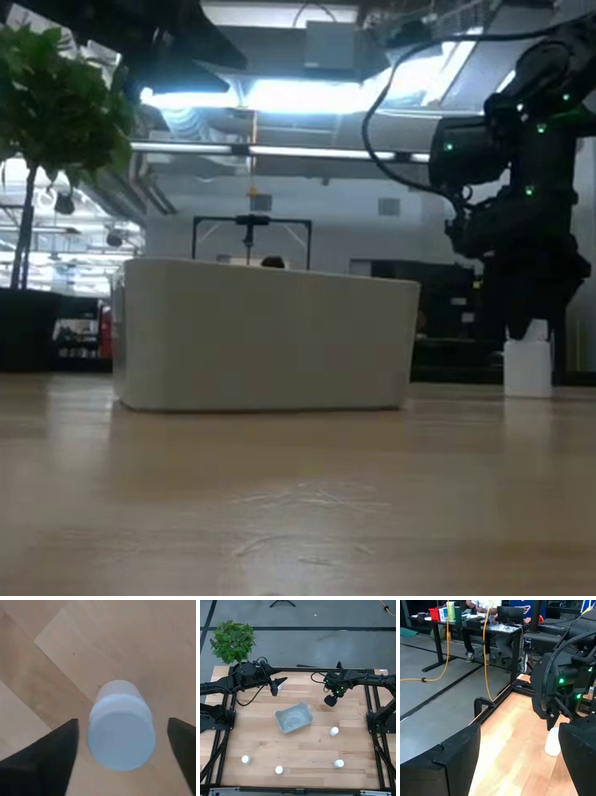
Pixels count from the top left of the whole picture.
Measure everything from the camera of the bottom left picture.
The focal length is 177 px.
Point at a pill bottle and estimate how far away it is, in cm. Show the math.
Position in the image: (121, 730)
Opposite edges: (89, 725), (153, 725)
Apparent size = 153 − 89 = 64 px
Actual size ≈ 3.6 cm
Distance = focal length × actual size ÷ apparent size = 177 × 3.6 ÷ 64 = 10.0 cm
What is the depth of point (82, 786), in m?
0.193
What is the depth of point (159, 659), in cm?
14.9
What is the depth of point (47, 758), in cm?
6.1
